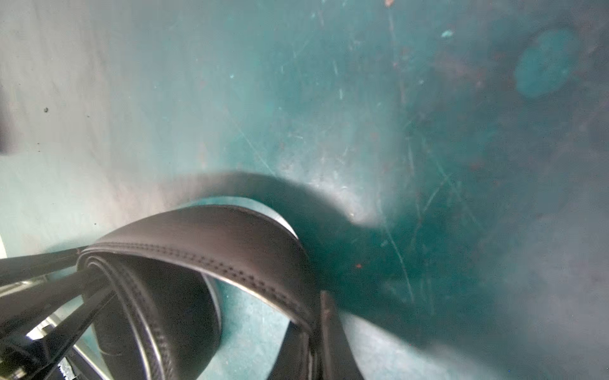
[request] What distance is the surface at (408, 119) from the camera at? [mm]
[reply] 77 millimeters.
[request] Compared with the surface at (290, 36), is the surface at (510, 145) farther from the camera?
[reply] Nope.
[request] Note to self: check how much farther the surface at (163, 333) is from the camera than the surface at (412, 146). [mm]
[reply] 33 millimeters.
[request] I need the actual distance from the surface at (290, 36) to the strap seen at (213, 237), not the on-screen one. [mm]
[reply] 85 millimeters.
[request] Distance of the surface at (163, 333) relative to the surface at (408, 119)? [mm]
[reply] 150 millimeters.
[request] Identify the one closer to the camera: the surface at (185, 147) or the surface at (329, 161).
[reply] The surface at (329, 161).
